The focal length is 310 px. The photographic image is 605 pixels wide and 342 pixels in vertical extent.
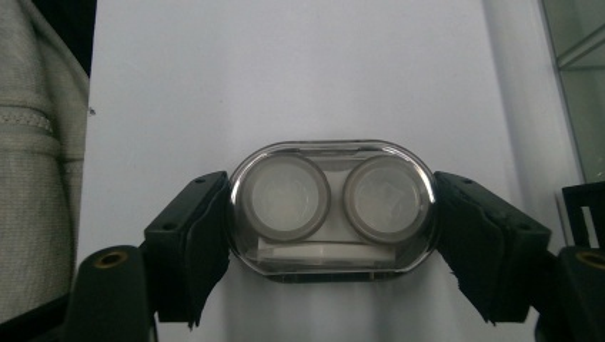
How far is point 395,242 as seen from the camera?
7.8cm

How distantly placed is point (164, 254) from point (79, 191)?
153 millimetres

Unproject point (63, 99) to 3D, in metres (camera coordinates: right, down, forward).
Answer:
(-0.143, -0.043, 0.184)

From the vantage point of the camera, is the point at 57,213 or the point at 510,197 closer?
the point at 510,197

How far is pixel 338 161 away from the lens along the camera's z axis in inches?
3.27

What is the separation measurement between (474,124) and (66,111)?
0.22m

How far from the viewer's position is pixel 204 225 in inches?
2.77

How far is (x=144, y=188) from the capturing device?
0.11 metres

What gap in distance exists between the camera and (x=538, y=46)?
4.66 inches

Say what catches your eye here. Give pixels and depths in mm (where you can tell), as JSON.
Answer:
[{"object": "white table", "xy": [286, 70], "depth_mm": 118}, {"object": "clear oval case", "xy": [331, 208]}]

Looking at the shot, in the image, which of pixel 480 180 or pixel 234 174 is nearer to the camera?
pixel 234 174

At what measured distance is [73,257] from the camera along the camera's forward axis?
0.509ft

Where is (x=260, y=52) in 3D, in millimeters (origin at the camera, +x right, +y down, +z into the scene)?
(-16, -46, 119)

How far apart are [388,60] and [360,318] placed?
0.306 ft

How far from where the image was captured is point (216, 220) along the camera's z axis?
7.7 cm

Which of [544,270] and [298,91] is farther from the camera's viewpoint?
[298,91]

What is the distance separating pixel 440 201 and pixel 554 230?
0.179 ft

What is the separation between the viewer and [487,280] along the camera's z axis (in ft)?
0.22
